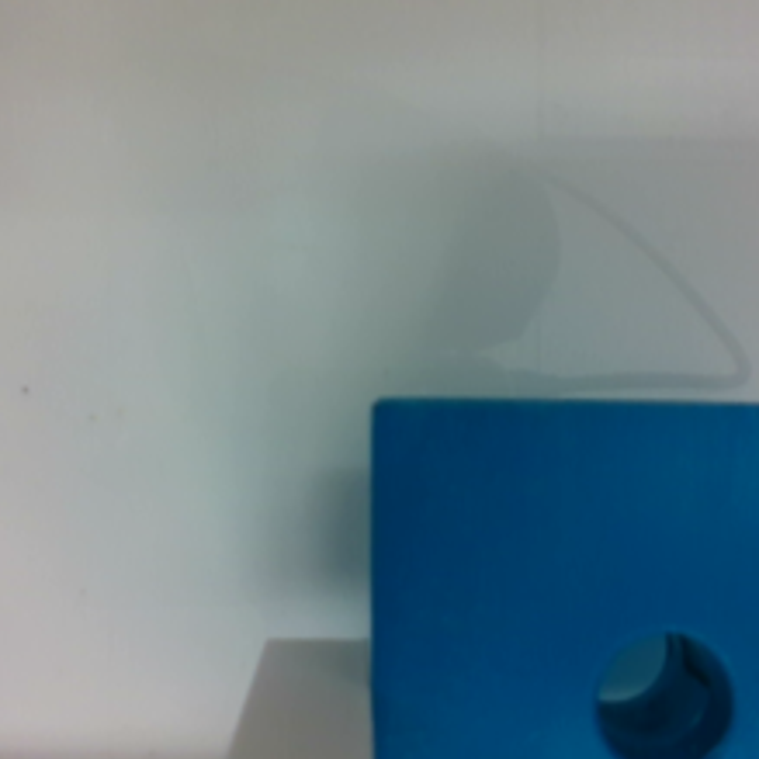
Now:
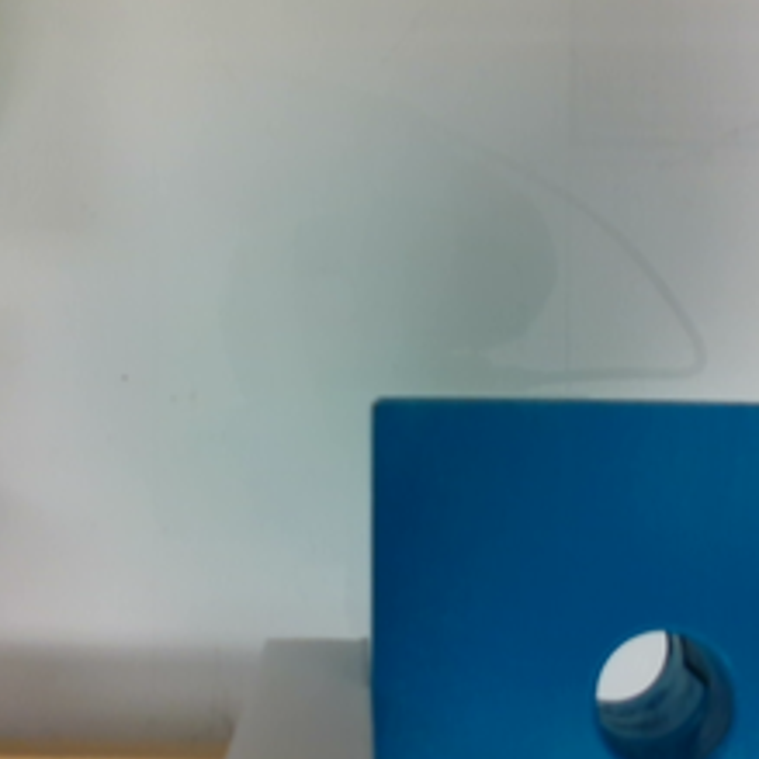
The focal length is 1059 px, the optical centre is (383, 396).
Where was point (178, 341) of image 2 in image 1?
[84, 337]
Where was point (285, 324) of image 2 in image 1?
[230, 314]
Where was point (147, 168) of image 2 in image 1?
[40, 104]
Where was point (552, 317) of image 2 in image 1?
[582, 303]
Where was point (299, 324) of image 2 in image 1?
[248, 314]
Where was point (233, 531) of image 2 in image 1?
[161, 592]
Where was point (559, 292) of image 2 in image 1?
[591, 271]
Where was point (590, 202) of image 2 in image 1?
[631, 153]
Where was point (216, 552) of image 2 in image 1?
[138, 621]
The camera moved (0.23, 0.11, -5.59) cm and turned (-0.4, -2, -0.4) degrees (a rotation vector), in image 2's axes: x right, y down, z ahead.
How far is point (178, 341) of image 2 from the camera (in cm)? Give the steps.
Same point in image 1: (84, 337)
Lens distortion: small
Without the rotation = (84, 337) rotated by (0.4, 2, 0.4) degrees = (124, 328)
Disparity in x = 124 − 178 = -54 px
Pixels from centre = 124 − 383 = -259 px
Depth = (focal length × move right − pixels from centre × move ahead) / disparity = (1059 × 0.23 − (-259) × (-5.59)) / (-54) = (243.57 − 1447.81) / (-54) = -1204.24 / (-54) = 22.3 cm
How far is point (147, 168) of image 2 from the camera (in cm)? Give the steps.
Same point in image 1: (40, 104)
Lens distortion: small
Without the rotation = (40, 104) rotated by (0.4, 2, 0.4) degrees = (82, 97)
Disparity in y = 97 − 168 = -71 px
Pixels from centre = 97 − 396 = -299 px
Depth = (focal length × move down − pixels from centre × move ahead) / disparity = (1059 × 0.11 − (-299) × (-5.59)) / (-71) = (116.49 − 1671.41) / (-71) = -1554.92 / (-71) = 21.9 cm
